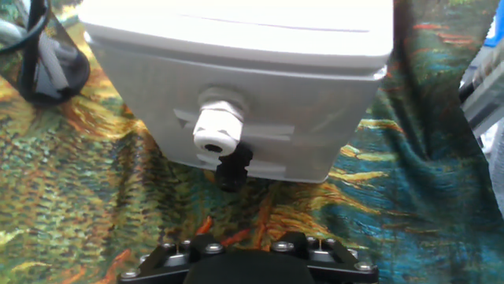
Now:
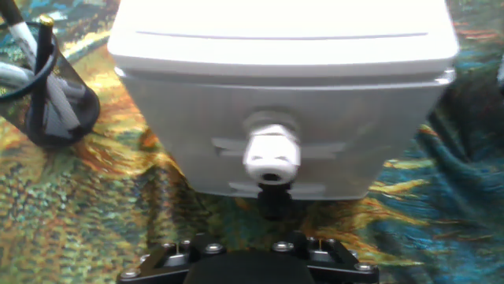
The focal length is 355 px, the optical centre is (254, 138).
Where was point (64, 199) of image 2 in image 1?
[46, 153]
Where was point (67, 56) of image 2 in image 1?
[63, 19]
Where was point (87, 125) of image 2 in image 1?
[76, 88]
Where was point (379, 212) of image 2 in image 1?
[335, 197]
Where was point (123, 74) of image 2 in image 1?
[91, 41]
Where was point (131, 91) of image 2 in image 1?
[100, 58]
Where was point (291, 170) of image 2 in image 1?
[232, 144]
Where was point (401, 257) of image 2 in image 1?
[348, 240]
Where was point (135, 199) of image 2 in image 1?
[111, 160]
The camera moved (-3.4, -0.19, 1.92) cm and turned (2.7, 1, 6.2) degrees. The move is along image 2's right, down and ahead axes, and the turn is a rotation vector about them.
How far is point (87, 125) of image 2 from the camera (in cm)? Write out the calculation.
In image 1: (76, 88)
Lens distortion: small
Corrected for the turn = (76, 88) rotated by (-2.7, -1, -6.2) degrees = (65, 124)
Disparity in x = 65 - 87 = -22 px
Pixels from centre = 65 - 254 = -189 px
Depth = (focal length * move right - pixels from centre * move ahead) / disparity = (355 * (-3.4) - (-189) * 1.92) / (-22) = (-1207 - (-362.88)) / (-22) = -844.12 / (-22) = 38.4 cm
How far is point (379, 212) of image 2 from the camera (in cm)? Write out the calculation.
In image 1: (335, 197)
Lens distortion: small
Corrected for the turn = (335, 197) rotated by (-2.7, -1, -6.2) degrees = (336, 205)
Disparity in x = 336 - 379 = -43 px
Pixels from centre = 336 - 254 = 82 px
Depth = (focal length * move right - pixels from centre * move ahead) / disparity = (355 * (-3.4) - 82 * 1.92) / (-43) = (-1207 - 157.44) / (-43) = -1364.44 / (-43) = 31.7 cm
